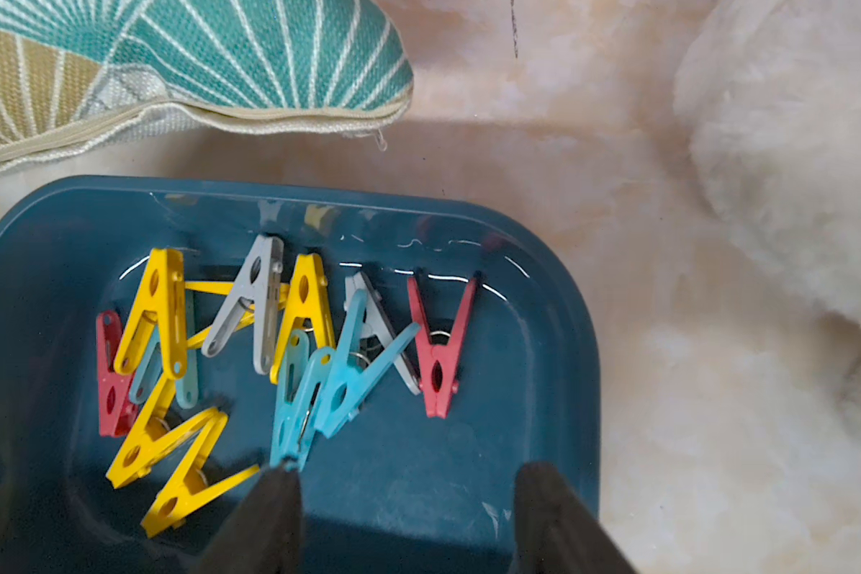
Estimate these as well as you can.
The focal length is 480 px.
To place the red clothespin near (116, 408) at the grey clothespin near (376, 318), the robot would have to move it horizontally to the right in the image.
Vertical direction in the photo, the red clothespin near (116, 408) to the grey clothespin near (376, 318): up.
